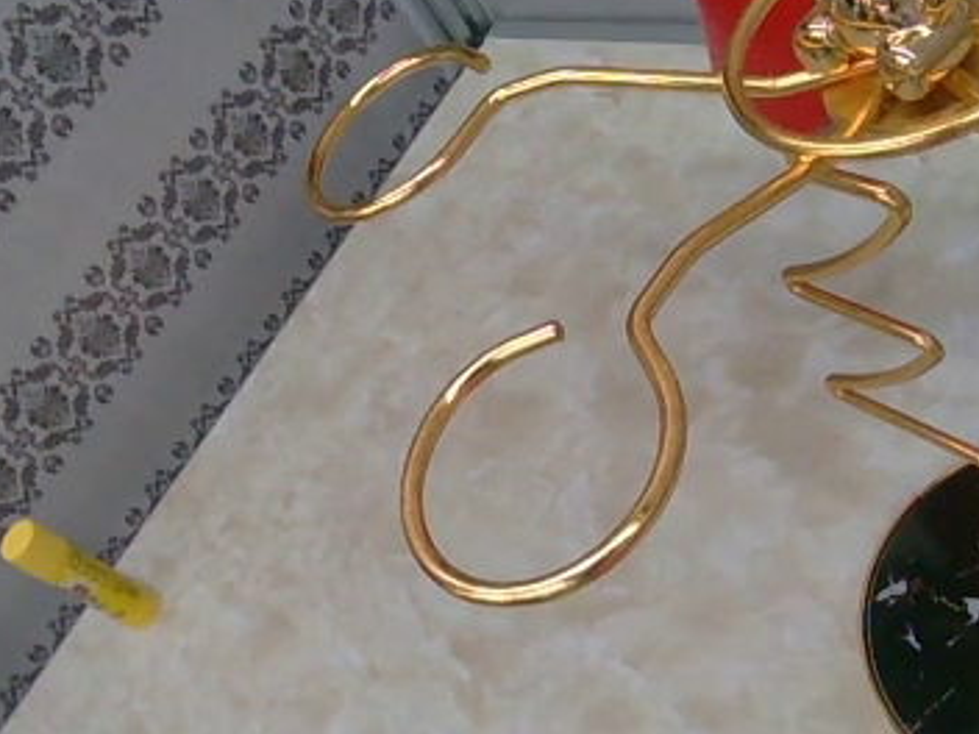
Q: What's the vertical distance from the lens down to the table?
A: About 0.432m
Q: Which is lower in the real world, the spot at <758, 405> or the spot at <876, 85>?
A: The spot at <758, 405>
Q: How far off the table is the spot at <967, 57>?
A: About 0.287m
